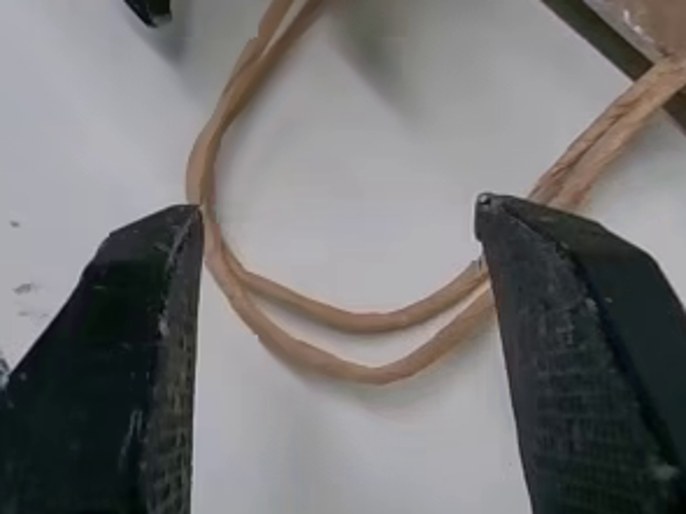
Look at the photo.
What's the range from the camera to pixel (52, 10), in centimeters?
20 centimeters

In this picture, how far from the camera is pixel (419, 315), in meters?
0.17 meters

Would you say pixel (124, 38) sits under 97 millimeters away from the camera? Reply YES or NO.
NO

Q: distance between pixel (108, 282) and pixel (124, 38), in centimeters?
14 centimeters

